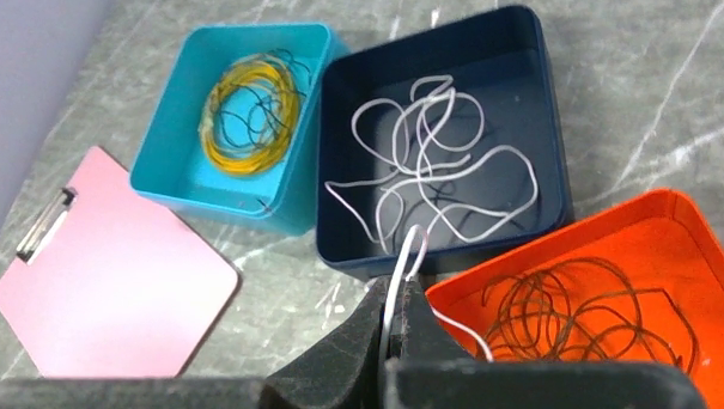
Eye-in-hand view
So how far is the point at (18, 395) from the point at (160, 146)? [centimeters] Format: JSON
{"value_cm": 54.4}

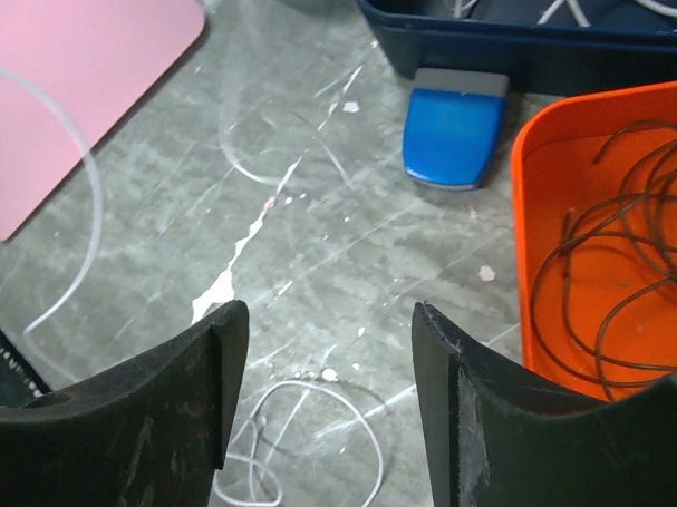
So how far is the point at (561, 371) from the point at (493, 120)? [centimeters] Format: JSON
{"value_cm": 11.4}

